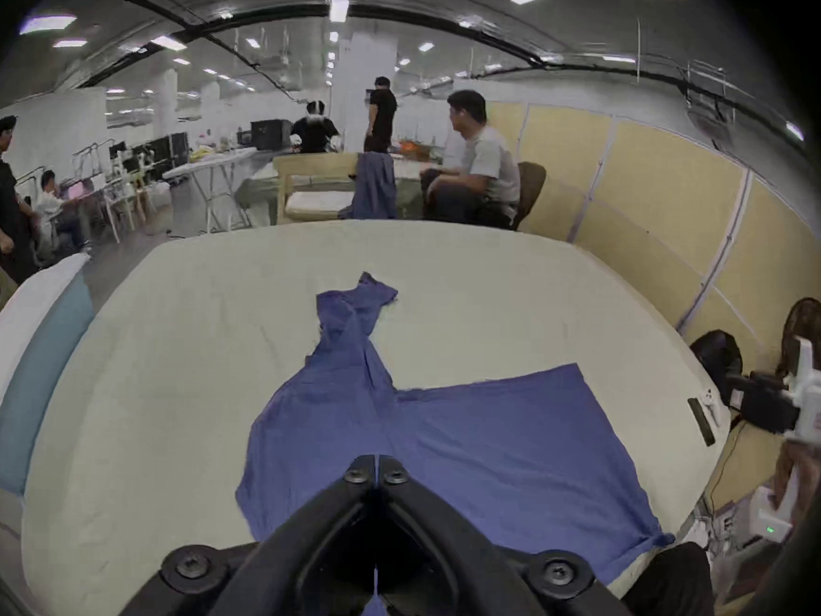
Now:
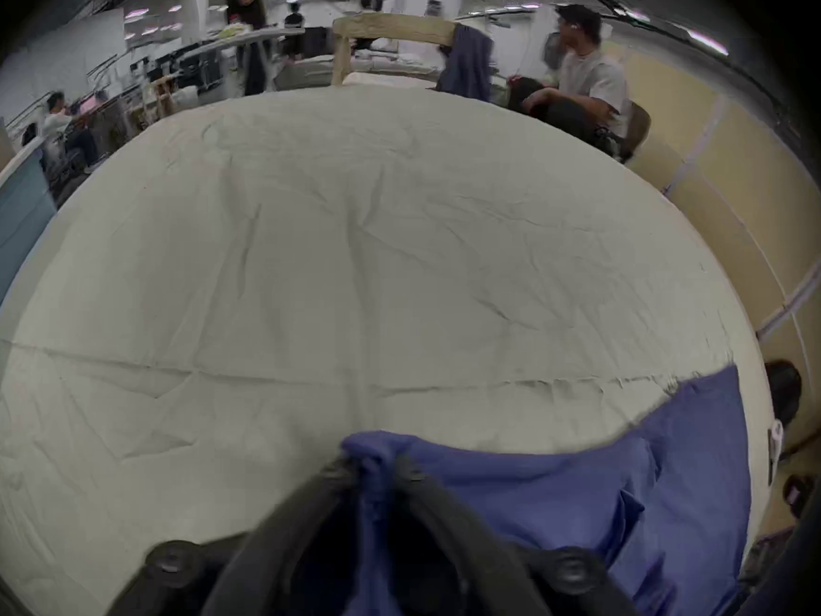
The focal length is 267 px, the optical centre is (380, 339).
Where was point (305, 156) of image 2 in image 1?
[265, 301]
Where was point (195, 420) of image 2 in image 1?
[233, 417]
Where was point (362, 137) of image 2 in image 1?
[295, 282]
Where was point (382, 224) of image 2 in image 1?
[301, 340]
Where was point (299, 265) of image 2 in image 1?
[268, 361]
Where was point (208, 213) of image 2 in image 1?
[223, 336]
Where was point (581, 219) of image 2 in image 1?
[420, 308]
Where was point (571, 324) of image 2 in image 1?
[384, 370]
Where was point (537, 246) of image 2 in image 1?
[376, 336]
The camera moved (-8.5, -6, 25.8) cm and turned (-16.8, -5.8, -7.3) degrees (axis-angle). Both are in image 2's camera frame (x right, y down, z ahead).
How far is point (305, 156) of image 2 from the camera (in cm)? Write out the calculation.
Same point in image 1: (265, 301)
Lens distortion: too large to triangulate
Depth: about 23.6 cm
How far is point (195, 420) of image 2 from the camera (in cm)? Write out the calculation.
Same point in image 1: (233, 417)
Lens distortion: too large to triangulate
Depth: about 11.3 cm
